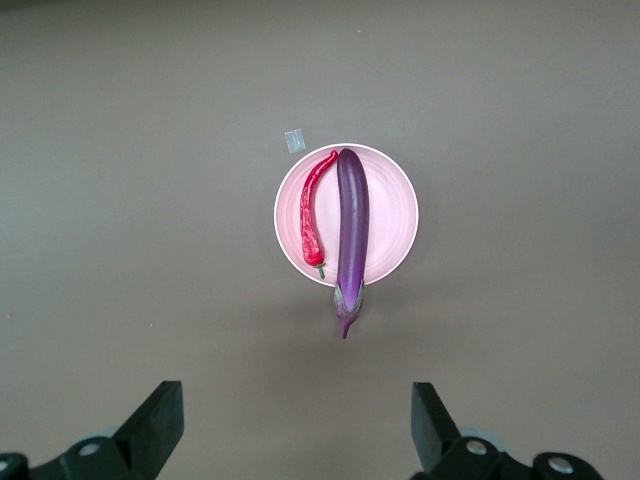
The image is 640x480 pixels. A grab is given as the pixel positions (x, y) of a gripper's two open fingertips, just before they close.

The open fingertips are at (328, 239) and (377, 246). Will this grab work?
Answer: Yes

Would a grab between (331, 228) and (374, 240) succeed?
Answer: Yes

